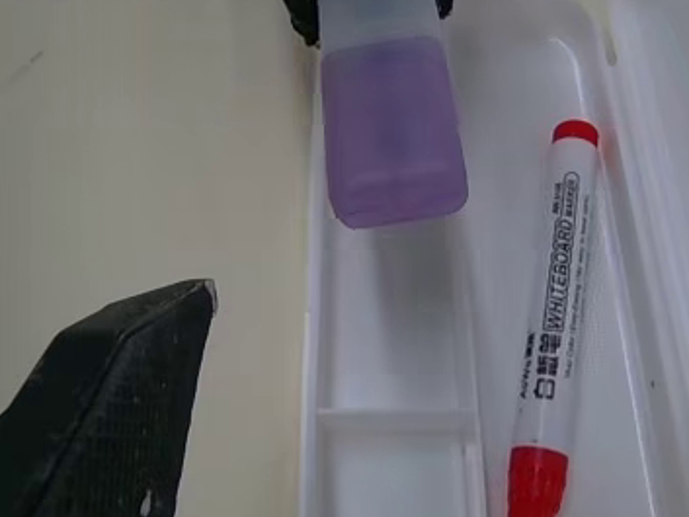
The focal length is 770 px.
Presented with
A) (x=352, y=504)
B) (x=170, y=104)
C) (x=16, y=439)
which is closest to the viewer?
(x=16, y=439)

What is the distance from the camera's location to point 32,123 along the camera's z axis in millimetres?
226

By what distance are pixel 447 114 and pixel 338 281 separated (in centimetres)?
7.1

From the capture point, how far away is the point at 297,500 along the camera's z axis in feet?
0.592

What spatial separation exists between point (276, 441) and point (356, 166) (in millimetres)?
78

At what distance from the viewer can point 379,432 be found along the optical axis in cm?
18.6

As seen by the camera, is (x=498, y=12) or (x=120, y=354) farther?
(x=498, y=12)

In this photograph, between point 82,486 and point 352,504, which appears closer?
point 82,486

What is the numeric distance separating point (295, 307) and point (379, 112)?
7.3 cm

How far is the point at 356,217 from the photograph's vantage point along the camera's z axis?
14.2cm

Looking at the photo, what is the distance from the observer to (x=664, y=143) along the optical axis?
0.205m

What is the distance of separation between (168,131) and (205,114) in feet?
0.039

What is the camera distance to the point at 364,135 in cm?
14.2

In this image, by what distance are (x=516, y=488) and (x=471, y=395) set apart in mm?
25

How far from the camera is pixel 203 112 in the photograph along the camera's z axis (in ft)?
0.750

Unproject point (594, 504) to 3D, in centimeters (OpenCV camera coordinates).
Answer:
(5.9, 5.8, 18.0)

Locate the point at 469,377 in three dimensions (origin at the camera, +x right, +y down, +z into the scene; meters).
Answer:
(0.031, 0.030, 0.192)

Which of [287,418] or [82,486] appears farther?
[287,418]

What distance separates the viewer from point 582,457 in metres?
0.185

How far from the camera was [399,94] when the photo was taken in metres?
0.145

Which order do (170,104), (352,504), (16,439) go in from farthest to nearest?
(170,104) → (352,504) → (16,439)

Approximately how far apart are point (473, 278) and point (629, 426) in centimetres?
5.4

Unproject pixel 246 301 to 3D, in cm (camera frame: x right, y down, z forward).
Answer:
(-2.5, 1.1, 20.2)
